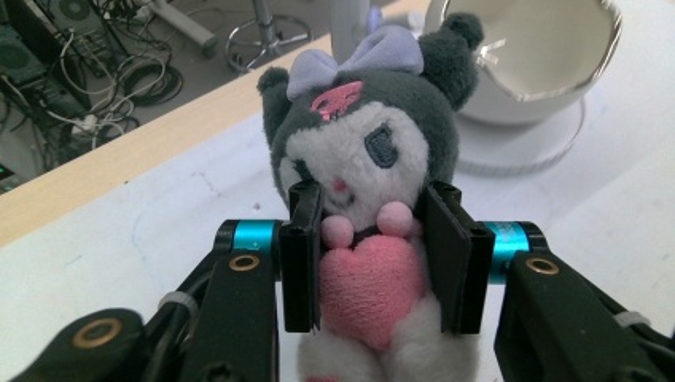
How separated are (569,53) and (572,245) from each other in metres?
0.15

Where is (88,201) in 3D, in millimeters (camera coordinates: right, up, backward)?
(-222, -10, -306)

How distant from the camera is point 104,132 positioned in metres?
1.20

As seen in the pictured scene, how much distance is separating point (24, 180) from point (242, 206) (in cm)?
119.1

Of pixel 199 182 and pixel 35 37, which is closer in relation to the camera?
pixel 199 182

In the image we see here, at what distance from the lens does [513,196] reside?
0.27 m

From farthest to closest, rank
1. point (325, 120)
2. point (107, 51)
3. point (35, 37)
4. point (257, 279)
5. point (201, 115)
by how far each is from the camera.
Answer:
1. point (107, 51)
2. point (35, 37)
3. point (201, 115)
4. point (325, 120)
5. point (257, 279)

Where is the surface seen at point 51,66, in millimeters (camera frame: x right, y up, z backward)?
(-942, 411, -1133)

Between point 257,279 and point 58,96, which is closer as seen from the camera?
point 257,279

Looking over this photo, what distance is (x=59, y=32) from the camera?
3.988 feet

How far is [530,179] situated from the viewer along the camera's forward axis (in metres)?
0.28

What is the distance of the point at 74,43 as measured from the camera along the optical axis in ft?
4.05

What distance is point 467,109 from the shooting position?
27.1cm

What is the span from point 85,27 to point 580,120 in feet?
5.08

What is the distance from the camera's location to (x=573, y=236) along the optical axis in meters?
0.25

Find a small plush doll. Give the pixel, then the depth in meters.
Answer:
[362,183], 0.087 meters

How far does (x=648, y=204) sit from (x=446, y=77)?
0.871ft

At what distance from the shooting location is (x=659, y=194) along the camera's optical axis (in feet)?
0.87
